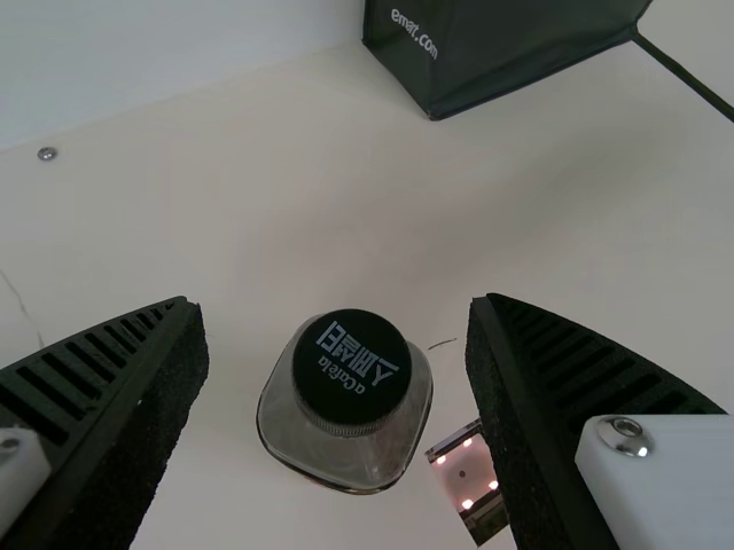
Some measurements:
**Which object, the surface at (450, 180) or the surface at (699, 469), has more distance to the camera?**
the surface at (450, 180)

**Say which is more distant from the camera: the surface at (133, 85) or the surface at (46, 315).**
the surface at (133, 85)

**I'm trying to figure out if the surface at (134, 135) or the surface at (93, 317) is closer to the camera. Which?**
the surface at (93, 317)

